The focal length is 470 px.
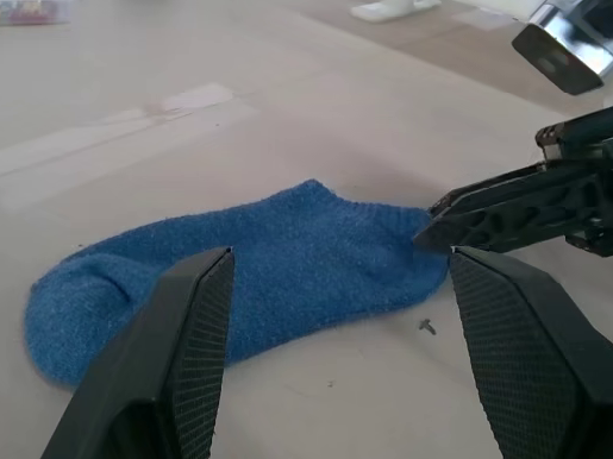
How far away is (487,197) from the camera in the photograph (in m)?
0.198

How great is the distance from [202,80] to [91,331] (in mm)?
245

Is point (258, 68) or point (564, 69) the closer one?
point (564, 69)

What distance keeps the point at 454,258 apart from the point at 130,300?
0.128 meters

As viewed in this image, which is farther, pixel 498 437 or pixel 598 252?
pixel 598 252

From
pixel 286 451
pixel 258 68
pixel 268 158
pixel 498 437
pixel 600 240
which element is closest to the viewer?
pixel 498 437

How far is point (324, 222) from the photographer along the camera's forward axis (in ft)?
0.737

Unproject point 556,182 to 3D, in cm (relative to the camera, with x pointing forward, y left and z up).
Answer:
(18.6, -10.0, 1.9)

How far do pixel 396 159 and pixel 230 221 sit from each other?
11.9cm

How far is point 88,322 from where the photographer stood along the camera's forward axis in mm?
166

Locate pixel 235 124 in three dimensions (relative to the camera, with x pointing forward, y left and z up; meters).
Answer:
(0.306, 0.047, 0.070)

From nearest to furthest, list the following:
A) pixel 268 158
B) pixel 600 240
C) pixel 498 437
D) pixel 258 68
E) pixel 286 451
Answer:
1. pixel 498 437
2. pixel 286 451
3. pixel 600 240
4. pixel 268 158
5. pixel 258 68

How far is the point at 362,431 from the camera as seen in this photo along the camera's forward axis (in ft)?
0.487

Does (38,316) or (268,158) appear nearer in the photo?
(38,316)

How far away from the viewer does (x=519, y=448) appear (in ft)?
0.241

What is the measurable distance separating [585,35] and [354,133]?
153 millimetres

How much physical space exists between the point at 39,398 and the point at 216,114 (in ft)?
0.710

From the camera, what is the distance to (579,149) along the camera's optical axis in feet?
0.616

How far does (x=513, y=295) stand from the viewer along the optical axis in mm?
75

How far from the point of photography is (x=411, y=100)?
0.365 metres

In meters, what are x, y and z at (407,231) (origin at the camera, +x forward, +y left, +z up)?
(0.223, -0.048, -0.001)

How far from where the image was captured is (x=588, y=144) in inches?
7.31

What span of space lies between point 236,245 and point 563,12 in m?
0.162
